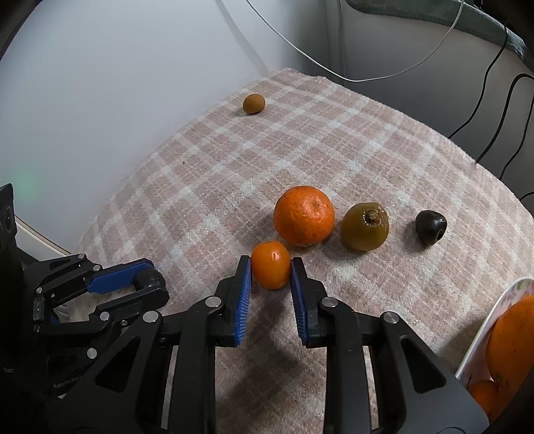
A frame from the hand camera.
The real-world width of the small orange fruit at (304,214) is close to 0.037 m.
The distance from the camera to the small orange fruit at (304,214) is 0.117 m.
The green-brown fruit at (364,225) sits 0.112 m from the camera.
